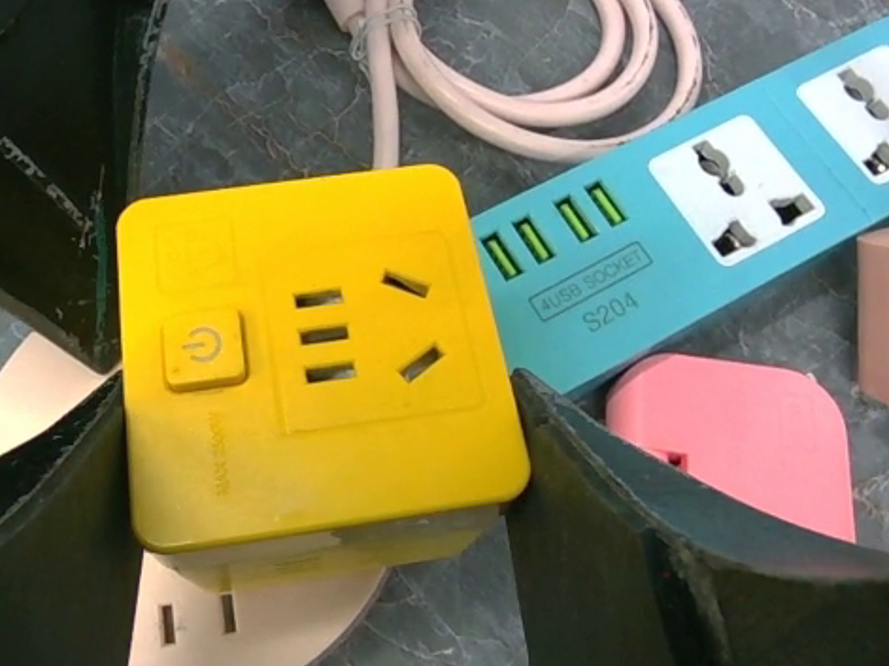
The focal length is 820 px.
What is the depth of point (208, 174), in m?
0.24
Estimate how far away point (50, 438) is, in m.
0.11
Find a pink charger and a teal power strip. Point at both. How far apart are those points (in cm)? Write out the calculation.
Pink charger: pixel (740, 421), depth ≈ 19.9 cm
Teal power strip: pixel (646, 238), depth ≈ 20.2 cm
Difference in the image plane ≈ 5.0 cm
Depth difference = 20.2 − 19.9 = 0.3 cm
Distance = √(difference in the image plane² + depth difference²) = √(5.0² + 0.3²) = 5.0 cm
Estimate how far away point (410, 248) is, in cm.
13.2
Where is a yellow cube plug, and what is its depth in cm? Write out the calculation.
Location: (329, 451)
Edge pixels: (125, 401), (501, 353)
Size in the image = √((501 − 125)² + (401 − 353)²) = 379 px
Real size ≈ 5.7 cm
Distance from the camera = focal length × real size ÷ size in the image = 820 × 5.7 ÷ 379 = 12.3 cm
